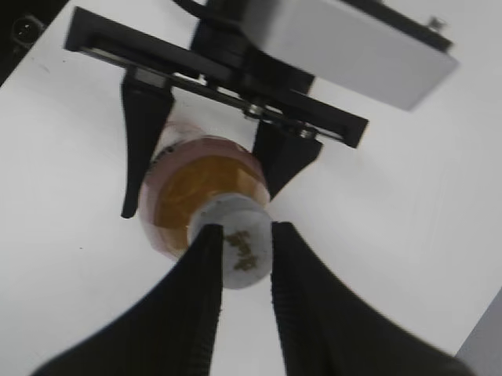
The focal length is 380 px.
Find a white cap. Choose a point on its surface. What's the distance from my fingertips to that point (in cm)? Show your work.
Where the fingertips would meet: at (249, 254), depth ≈ 12.1 cm
White cap: at (246, 222), depth ≈ 12.0 cm
Forward = object depth - fingertip depth = 12.0 - 12.1 = -0.1 cm
Right of the fingertips ≈ -0.1 cm
Down from the fingertips ≈ -1.0 cm
Distance = √(forward² + right² + down²) = √((-0.1)² + (-0.1)² + (-1.0)²) = 1.0 cm
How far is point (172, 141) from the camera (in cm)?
18.3
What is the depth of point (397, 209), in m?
0.410
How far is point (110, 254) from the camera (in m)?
0.328
